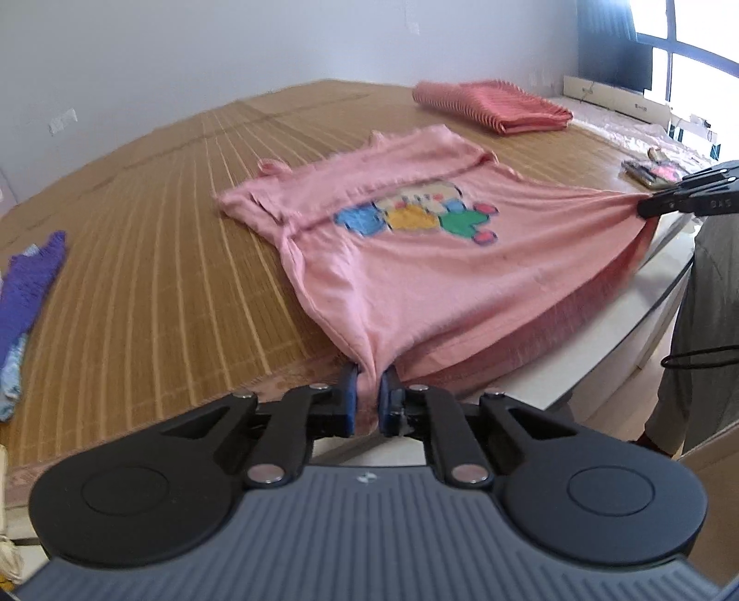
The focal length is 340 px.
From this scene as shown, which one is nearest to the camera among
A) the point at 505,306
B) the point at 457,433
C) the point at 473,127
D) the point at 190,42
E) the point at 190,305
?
the point at 457,433

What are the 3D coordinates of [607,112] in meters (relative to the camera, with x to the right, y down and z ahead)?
(2.021, -1.573, 2.119)

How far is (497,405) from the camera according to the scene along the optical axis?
90 millimetres

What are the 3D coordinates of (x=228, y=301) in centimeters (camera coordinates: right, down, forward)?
(-12.4, 0.4, 28.3)

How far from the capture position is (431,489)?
5.7 centimetres

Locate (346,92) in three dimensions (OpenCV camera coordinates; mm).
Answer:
(-86, -707, 1048)

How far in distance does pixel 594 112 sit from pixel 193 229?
308.0cm

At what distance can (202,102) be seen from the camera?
1419mm

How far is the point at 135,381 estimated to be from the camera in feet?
0.737

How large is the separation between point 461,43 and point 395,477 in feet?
8.797

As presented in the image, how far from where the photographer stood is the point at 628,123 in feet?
6.155

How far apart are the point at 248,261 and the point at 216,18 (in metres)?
1.744

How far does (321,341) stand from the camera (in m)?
0.233

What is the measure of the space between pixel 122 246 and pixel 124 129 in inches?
58.32

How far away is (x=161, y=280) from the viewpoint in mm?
316

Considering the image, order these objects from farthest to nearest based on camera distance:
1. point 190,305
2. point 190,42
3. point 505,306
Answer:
1. point 190,42
2. point 190,305
3. point 505,306

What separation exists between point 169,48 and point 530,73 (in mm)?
2731

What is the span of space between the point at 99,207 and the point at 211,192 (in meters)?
0.363

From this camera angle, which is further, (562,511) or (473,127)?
(473,127)

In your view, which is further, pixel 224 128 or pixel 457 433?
pixel 224 128

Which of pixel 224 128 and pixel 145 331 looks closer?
pixel 145 331

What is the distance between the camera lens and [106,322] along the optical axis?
0.907 feet

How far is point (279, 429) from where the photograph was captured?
0.076m
